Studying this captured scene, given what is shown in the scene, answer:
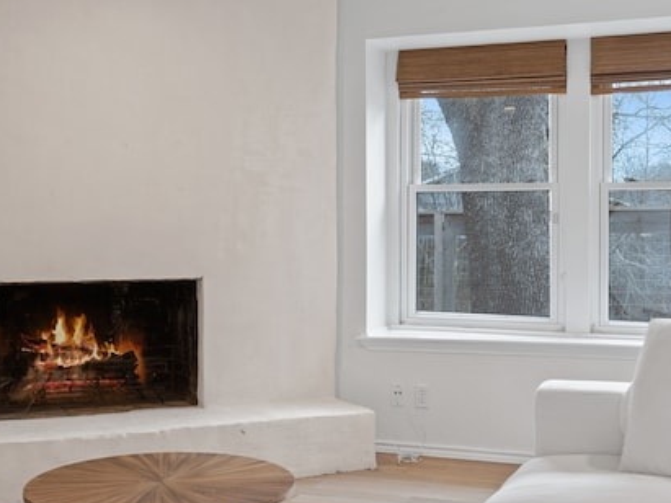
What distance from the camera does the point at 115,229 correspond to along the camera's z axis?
4361 millimetres

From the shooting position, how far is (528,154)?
4920 millimetres

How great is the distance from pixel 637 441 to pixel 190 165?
98.4 inches

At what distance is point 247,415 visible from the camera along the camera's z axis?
4.38 m

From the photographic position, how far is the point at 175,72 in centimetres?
448

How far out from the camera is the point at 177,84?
4.48 meters

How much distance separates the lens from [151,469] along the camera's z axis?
2.75 m

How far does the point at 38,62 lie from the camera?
4.21 m

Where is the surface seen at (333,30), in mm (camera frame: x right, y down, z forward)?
(-9, -1069, 4806)

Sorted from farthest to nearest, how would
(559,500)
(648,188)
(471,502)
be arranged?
(648,188) > (471,502) > (559,500)

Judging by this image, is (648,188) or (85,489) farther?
(648,188)

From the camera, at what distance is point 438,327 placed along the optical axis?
5.02 metres

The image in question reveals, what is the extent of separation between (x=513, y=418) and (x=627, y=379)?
0.54 metres

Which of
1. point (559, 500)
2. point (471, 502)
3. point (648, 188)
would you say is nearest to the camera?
point (559, 500)

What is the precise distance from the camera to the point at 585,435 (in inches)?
117

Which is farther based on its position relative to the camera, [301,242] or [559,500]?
[301,242]

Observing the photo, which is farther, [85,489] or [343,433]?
[343,433]

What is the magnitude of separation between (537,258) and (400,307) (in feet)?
2.39

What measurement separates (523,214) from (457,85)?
2.33 feet

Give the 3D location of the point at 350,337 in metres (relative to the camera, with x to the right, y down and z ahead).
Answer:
(0.07, 0.42, 4.84)

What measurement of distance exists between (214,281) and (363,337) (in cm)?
78

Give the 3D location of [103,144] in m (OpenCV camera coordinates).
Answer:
(-1.02, -0.47, 4.34)

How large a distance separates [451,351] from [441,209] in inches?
30.2
